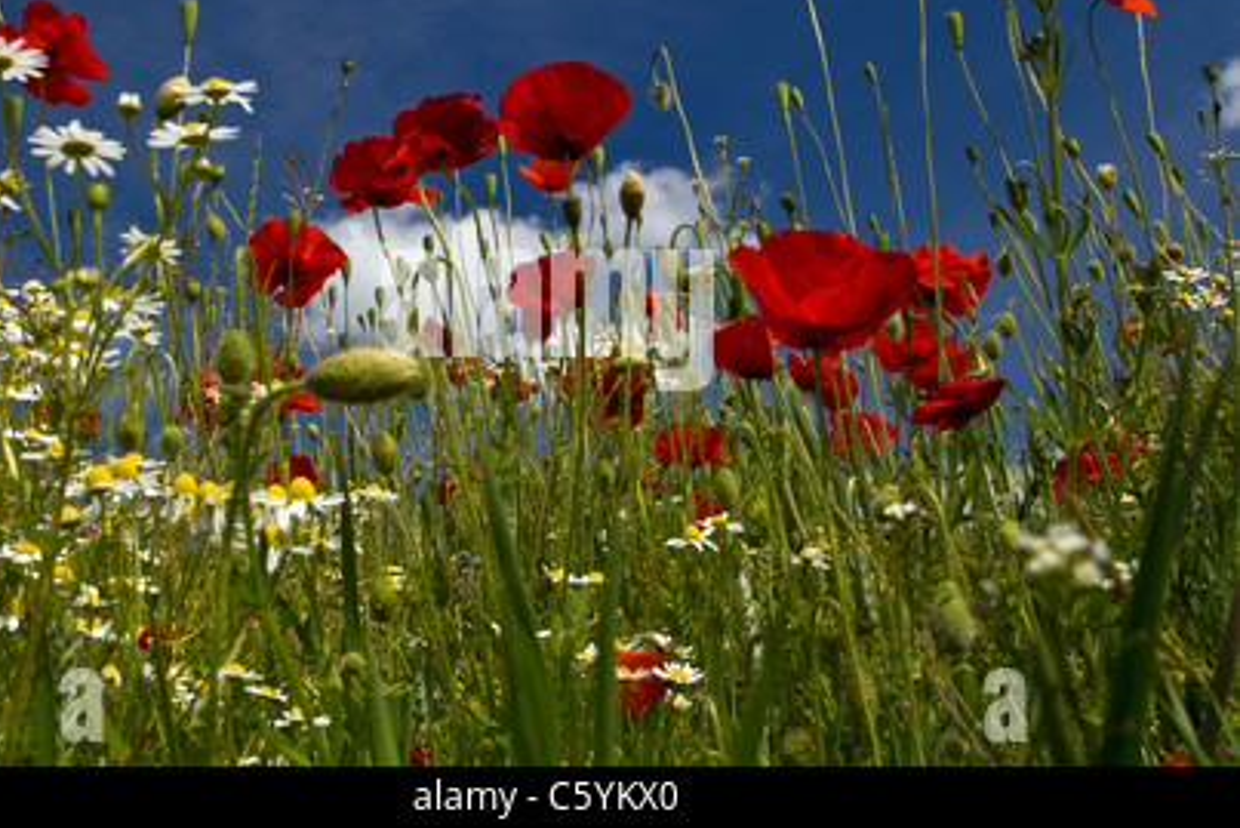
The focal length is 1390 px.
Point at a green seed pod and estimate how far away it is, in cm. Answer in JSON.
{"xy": [367, 377], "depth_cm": 30.0}
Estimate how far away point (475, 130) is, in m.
0.555
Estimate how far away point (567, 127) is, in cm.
51.8
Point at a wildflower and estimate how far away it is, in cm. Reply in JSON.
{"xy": [823, 287], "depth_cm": 42.4}
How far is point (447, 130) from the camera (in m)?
0.550
